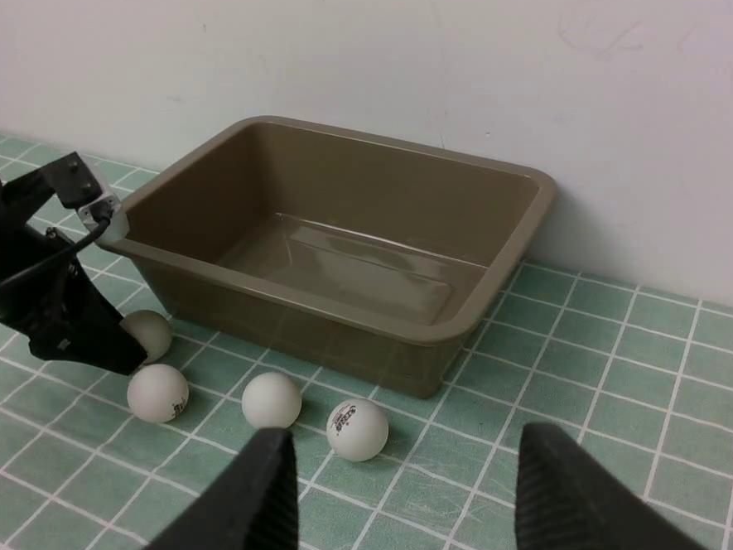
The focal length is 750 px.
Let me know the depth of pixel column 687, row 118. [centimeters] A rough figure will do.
53 centimeters.

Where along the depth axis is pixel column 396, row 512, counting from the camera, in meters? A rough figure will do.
0.47 meters.

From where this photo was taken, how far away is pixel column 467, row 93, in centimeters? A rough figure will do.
60 centimeters.

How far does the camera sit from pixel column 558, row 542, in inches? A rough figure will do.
4 inches.

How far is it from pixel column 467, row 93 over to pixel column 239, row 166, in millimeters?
215 millimeters.

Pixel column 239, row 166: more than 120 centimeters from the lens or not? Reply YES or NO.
NO.

